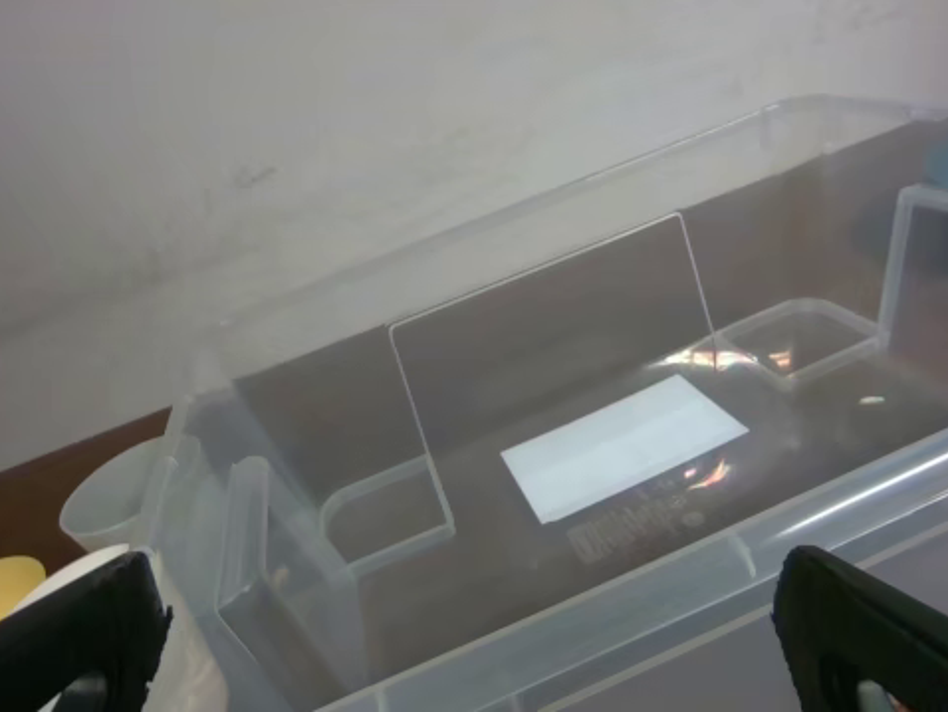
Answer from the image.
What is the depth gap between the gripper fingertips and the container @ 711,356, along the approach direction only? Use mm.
Looks like 307 mm.
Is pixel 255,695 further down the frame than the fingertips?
Yes.
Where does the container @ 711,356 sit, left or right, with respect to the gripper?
Hmm, right.
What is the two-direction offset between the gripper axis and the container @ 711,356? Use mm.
The gripper should go 153 mm right and 112 mm down.
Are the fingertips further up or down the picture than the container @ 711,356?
The fingertips are further down in the picture.
